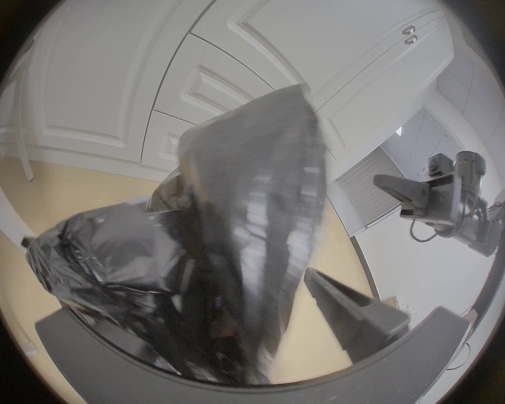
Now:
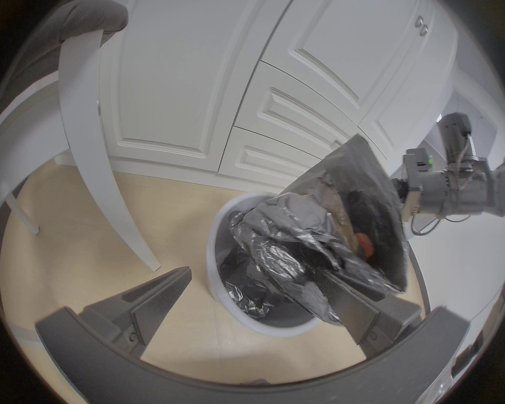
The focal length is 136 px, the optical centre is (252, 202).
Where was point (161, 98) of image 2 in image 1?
[80, 80]
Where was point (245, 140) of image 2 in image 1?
[168, 127]
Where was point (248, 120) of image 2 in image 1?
[170, 103]
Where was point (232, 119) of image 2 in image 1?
[152, 102]
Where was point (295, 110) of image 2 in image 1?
[228, 94]
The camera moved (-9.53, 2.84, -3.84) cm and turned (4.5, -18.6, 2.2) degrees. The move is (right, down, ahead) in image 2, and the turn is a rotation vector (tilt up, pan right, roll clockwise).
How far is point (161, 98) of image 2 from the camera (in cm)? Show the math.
Match in image 1: (80, 80)
Lens distortion: too large to triangulate
Depth by eye ≈ 24.8 cm
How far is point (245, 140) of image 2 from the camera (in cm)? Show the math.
Match in image 1: (168, 127)
Lens distortion: too large to triangulate
Depth by eye ≈ 39.2 cm
